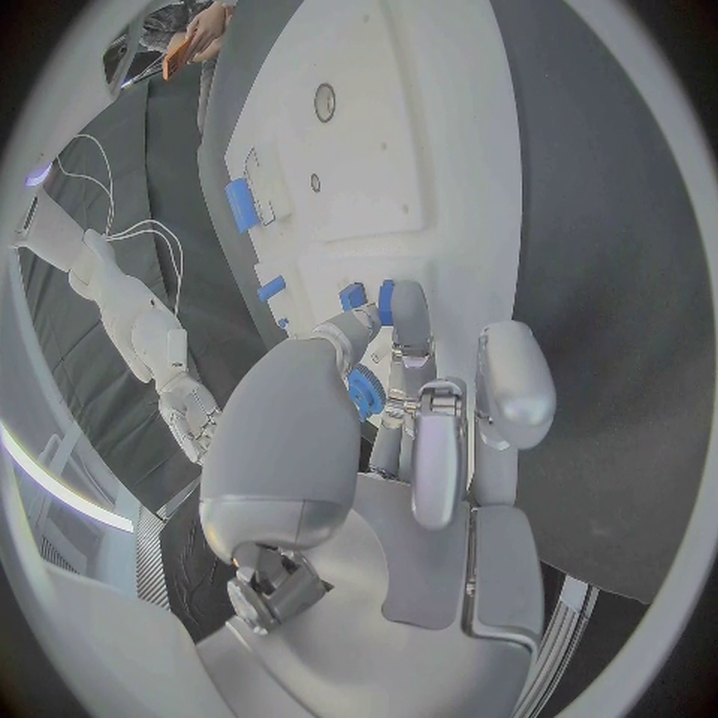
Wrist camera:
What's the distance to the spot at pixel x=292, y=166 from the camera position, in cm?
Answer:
14.9
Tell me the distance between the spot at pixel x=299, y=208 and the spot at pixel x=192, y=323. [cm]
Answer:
113.9
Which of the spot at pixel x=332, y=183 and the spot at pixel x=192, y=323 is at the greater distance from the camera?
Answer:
spot at pixel x=192, y=323
